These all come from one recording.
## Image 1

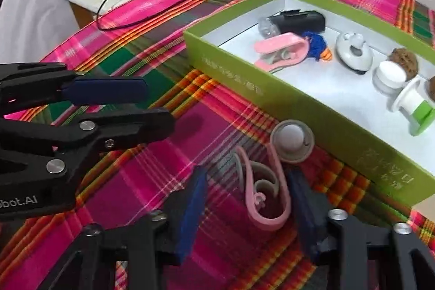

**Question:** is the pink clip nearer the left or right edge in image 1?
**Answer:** Right.

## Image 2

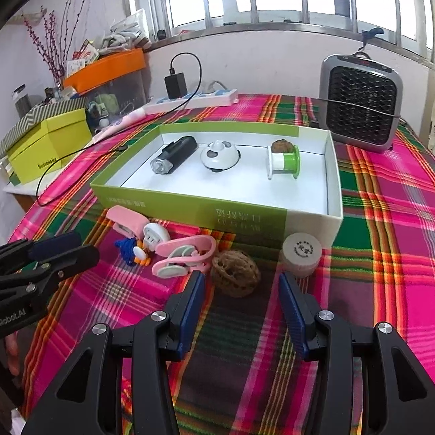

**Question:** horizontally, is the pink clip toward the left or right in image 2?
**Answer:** Left.

